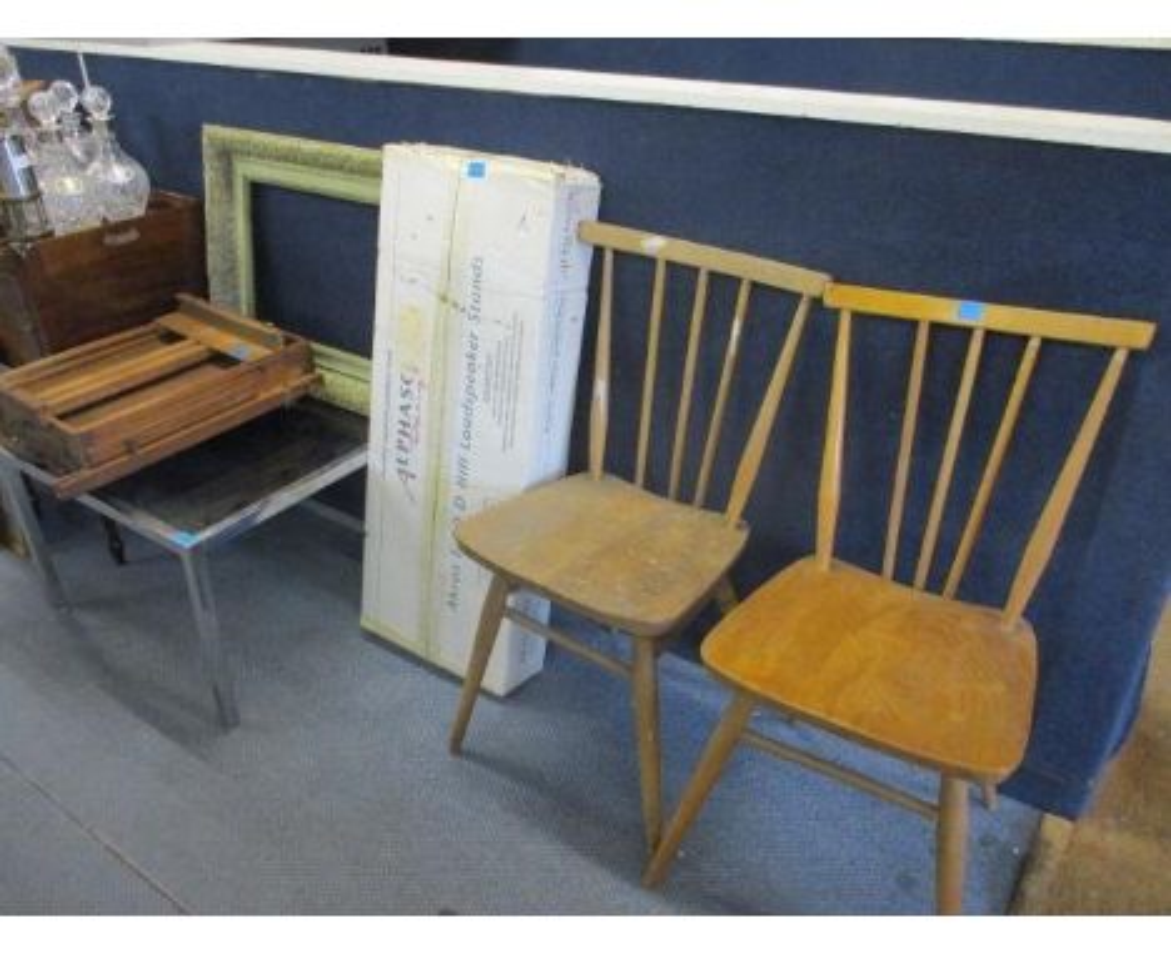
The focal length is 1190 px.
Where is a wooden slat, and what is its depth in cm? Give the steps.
Position in the image: (994, 316)
Opposite edges: (826, 294), (1152, 336)
Apparent span = sqrt((1152 - 826)**2 + (336 - 294)**2) = 329 px
True span ~ 41.5 cm
Distance from the camera = focal length * true span / apparent span = 1190 * 41.5 / 329 = 150.1 cm
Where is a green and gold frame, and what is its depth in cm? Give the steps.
Position in the image: (236, 223)
Opposite edges: (253, 131), (334, 404)
Apparent span = sqrt((334 - 253)**2 + (404 - 131)**2) = 285 px
True span ~ 50.4 cm
Distance from the camera = focal length * true span / apparent span = 1190 * 50.4 / 285 = 210.4 cm
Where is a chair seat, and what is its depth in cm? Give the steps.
Position in the image: (884, 666)
Opposite edges: (724, 619), (1032, 711)
Apparent span = sqrt((1032 - 724)**2 + (711 - 619)**2) = 321 px
True span ~ 39.9 cm
Distance from the camera = focal length * true span / apparent span = 1190 * 39.9 / 321 = 147.9 cm
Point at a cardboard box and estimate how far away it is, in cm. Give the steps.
Position in the image: (469, 381)
Opposite edges: (434, 661), (494, 156)
Apparent span = sqrt((494 - 434)**2 + (661 - 156)**2) = 509 px
True span ~ 78.1 cm
Distance from the camera = focal length * true span / apparent span = 1190 * 78.1 / 509 = 182.6 cm
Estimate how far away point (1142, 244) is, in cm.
144.2
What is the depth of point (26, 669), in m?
2.018
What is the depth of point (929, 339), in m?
1.623
